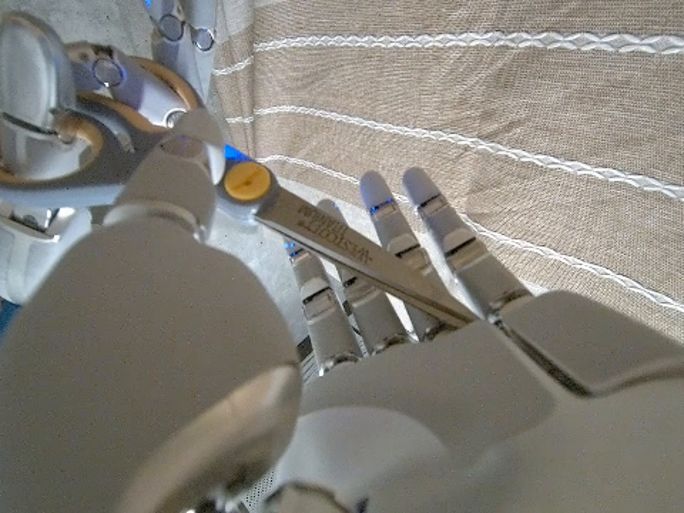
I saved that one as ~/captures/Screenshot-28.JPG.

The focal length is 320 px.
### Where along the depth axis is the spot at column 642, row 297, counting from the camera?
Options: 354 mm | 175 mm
354 mm

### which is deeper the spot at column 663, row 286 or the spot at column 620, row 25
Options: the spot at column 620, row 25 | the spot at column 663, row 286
the spot at column 663, row 286

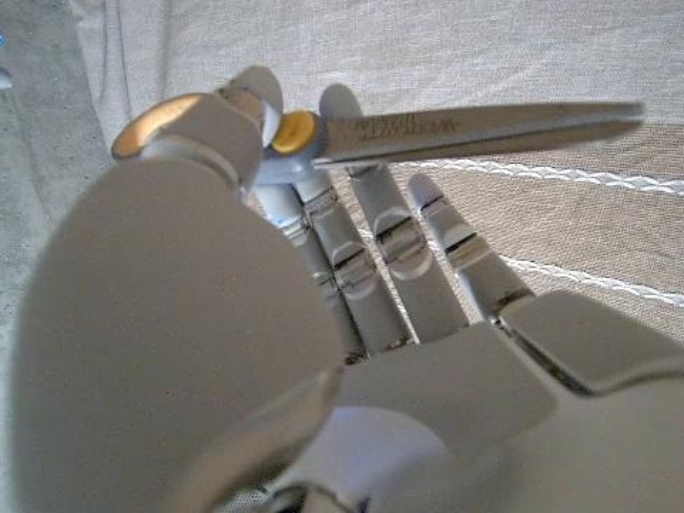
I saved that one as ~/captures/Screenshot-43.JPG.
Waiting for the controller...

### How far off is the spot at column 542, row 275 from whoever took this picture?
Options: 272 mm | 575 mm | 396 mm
396 mm

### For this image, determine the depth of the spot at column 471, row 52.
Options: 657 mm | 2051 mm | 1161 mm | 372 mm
372 mm

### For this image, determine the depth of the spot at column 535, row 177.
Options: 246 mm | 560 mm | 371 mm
371 mm

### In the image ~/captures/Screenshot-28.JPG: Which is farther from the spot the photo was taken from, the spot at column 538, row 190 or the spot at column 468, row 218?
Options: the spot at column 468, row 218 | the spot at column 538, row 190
the spot at column 468, row 218

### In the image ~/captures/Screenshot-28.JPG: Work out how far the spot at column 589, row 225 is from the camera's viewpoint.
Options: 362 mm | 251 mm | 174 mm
362 mm

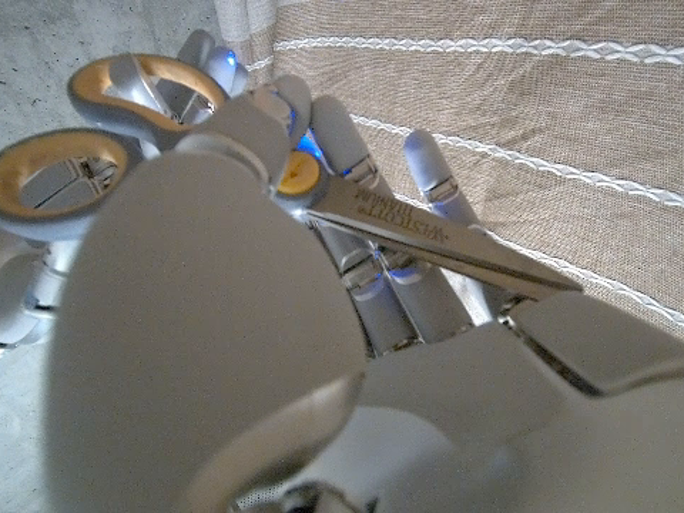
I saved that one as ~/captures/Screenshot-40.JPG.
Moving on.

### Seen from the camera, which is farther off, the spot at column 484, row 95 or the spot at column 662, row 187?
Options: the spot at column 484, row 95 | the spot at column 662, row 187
the spot at column 484, row 95

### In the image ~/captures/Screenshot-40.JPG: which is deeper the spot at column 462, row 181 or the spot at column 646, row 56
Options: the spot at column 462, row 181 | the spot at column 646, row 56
the spot at column 462, row 181

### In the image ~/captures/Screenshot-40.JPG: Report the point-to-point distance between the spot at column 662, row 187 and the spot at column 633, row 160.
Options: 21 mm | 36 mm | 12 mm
36 mm

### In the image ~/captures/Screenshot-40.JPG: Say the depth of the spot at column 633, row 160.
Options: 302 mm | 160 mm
302 mm

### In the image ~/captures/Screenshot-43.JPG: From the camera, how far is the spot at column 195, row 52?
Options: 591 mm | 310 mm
591 mm

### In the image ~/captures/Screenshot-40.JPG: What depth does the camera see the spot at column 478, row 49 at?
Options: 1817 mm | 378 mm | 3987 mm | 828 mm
378 mm

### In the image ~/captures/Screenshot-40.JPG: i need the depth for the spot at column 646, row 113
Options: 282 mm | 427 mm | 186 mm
282 mm

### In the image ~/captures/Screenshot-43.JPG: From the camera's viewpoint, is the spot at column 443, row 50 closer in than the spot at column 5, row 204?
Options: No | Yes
Yes

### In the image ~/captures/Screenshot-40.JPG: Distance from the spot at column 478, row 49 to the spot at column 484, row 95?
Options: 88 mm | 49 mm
49 mm

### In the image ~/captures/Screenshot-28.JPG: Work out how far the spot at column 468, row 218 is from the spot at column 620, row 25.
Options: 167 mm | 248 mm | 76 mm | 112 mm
248 mm

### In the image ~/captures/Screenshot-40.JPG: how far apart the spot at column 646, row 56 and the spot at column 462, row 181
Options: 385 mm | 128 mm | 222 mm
222 mm

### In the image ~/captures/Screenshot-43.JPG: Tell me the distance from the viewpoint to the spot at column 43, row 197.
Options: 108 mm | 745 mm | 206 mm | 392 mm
745 mm

